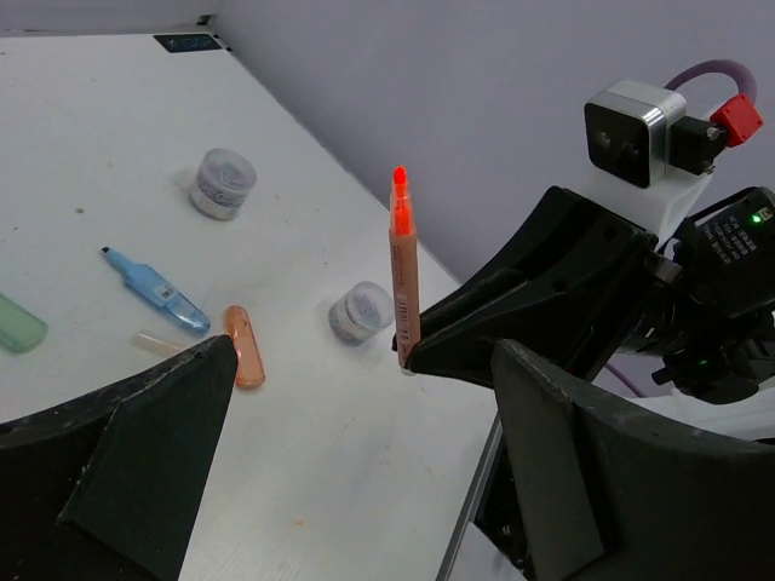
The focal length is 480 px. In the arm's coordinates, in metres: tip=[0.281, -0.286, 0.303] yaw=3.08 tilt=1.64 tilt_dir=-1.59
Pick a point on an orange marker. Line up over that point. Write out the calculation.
Orange marker: pixel (251, 375)
Spot straight below the gripper: (132, 559)
Error right in the picture: about 0.047 m
Error up in the picture: about 0.156 m
Picture right, in the arm's axes = (cos(yaw), sin(yaw)) = (cos(3.08), sin(3.08)) = (-0.998, 0.062)
Picture up, in the arm's axes = (-sin(yaw), cos(yaw)) = (-0.062, -0.998)
Move = error right * picture right + error up * picture up = 0.047 * (-0.998, 0.062) + 0.156 * (-0.062, -0.998) = (-0.057, -0.153) m
Target = tip + move = (0.281, -0.286) + (-0.057, -0.153) = (0.224, -0.439) m
Distance to move = sqrt((-0.057)^2 + (-0.153)^2) = 0.163 m
Lined up to begin with (within 0.02 m)? 0.163 >= 0.02, so no
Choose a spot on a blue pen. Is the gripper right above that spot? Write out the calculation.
Blue pen: pixel (141, 277)
Spot straight below the gripper: (132, 559)
Error right in the picture: about -0.071 m
Error up in the picture: about 0.213 m
Picture right, in the arm's axes = (cos(yaw), sin(yaw)) = (cos(3.08), sin(3.08)) = (-0.998, 0.062)
Picture up, in the arm's axes = (-sin(yaw), cos(yaw)) = (-0.062, -0.998)
Move = error right * picture right + error up * picture up = -0.071 * (-0.998, 0.062) + 0.213 * (-0.062, -0.998) = (0.058, -0.217) m
Target = tip + move = (0.281, -0.286) + (0.058, -0.217) = (0.339, -0.503) m
Distance to move = sqrt(0.058^2 + (-0.217)^2) = 0.225 m
Lined up (within 0.02 m)? 0.225 >= 0.02, so no
